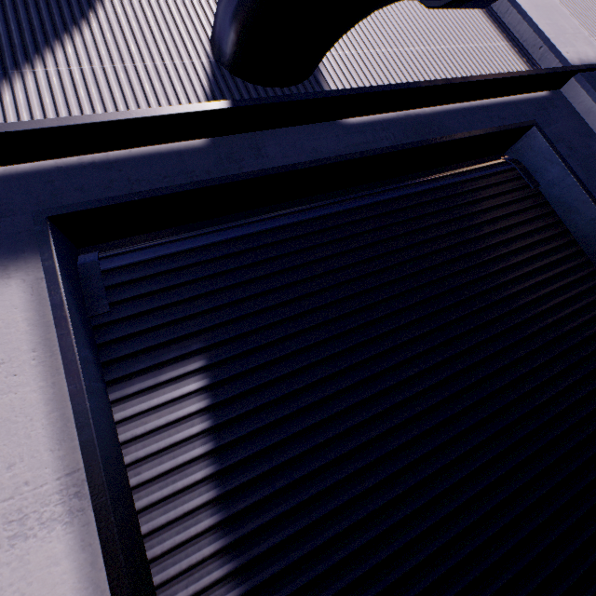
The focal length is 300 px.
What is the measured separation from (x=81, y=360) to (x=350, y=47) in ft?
13.2

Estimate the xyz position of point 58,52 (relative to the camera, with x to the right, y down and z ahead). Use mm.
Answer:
(-2007, -2054, 2494)

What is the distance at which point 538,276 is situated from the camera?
10.3 feet

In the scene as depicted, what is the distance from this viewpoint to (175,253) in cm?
242

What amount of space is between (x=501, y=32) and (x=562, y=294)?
3.85 metres

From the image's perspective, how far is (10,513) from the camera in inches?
58.3

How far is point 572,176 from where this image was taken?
3324 mm

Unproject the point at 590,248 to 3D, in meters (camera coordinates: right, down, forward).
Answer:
(3.31, -0.56, 3.37)

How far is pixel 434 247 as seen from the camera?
2996mm

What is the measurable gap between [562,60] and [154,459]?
634cm

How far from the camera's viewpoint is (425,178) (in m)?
3.39

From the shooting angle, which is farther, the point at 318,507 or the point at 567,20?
the point at 567,20

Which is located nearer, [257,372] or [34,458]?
[34,458]

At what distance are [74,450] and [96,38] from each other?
332cm

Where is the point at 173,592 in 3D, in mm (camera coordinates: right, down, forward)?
(-718, 1703, 1722)

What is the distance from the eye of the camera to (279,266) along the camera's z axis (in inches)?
101

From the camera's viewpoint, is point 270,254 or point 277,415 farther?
point 270,254

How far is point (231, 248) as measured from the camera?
253 centimetres

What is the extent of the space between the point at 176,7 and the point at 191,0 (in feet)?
0.71

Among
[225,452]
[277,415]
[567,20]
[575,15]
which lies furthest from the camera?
[575,15]

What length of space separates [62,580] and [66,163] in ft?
8.27

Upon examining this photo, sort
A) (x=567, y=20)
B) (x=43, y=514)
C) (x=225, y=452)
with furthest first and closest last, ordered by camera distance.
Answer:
(x=567, y=20), (x=225, y=452), (x=43, y=514)

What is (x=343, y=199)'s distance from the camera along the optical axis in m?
3.02
